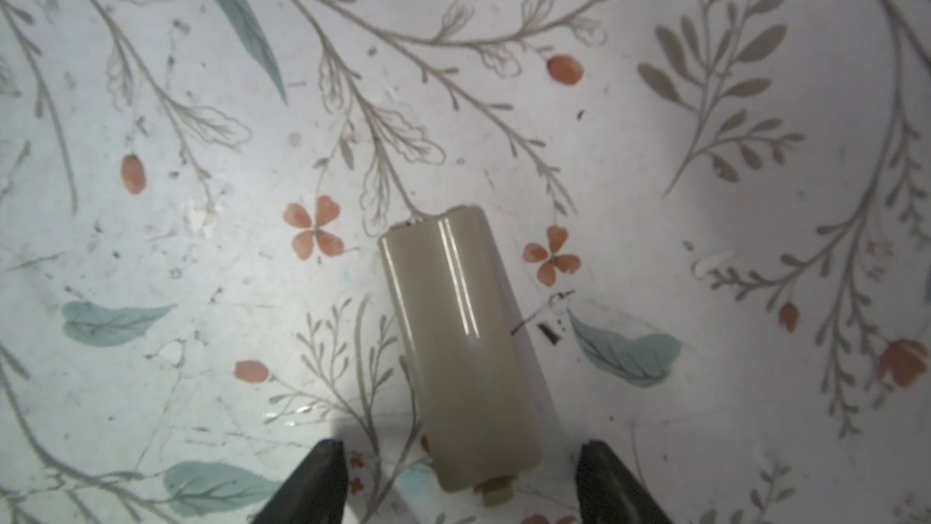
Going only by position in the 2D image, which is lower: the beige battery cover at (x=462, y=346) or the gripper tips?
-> the gripper tips
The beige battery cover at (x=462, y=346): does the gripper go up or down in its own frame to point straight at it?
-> up
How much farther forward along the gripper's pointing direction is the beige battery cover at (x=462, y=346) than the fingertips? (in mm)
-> 7 millimetres
